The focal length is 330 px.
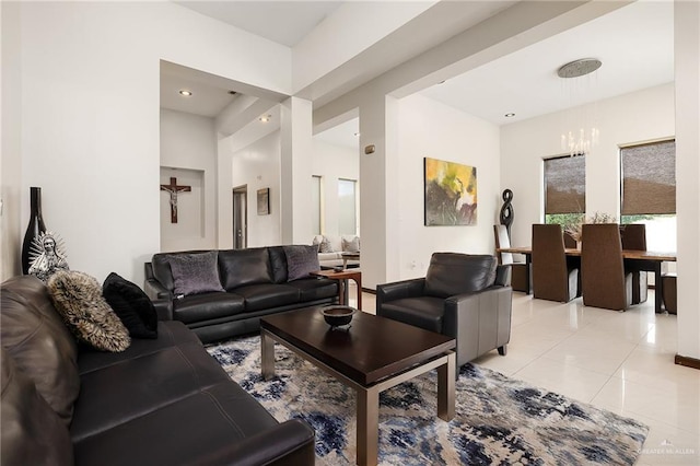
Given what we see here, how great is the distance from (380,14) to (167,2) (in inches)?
93.8

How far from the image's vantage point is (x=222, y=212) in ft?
22.4

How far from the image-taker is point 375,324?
2.16 meters

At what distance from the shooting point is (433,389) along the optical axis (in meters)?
2.13

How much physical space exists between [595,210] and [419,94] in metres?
3.87

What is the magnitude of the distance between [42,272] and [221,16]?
3.30 meters

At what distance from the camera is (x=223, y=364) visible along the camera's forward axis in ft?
8.24

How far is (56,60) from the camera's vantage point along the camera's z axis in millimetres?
3035

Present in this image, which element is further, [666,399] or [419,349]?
[666,399]

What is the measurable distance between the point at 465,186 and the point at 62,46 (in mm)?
6076

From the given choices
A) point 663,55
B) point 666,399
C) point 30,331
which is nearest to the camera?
point 30,331

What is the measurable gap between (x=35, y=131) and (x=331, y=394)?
135 inches

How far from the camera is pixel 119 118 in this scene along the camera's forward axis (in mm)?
3361

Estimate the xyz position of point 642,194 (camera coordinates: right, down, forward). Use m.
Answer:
(4.96, -0.66, 5.54)

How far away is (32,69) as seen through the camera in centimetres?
292

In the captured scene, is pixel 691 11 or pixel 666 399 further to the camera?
pixel 691 11

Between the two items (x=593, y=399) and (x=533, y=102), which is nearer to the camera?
(x=593, y=399)

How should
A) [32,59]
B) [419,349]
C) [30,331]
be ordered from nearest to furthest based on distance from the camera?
[30,331], [419,349], [32,59]

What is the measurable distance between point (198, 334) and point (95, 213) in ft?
5.43

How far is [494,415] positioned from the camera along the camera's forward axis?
1841mm

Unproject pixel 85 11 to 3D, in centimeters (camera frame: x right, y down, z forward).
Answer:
(-257, -216, 318)

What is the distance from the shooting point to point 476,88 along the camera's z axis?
17.7 feet

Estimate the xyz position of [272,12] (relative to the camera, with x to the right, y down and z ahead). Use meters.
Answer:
(-0.90, -2.58, 3.83)
